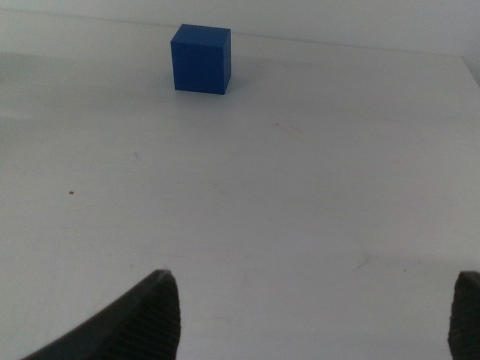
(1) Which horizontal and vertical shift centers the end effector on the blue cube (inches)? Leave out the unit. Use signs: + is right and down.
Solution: [-3.9, -1.2]
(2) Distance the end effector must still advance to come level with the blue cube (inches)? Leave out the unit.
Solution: 14.2
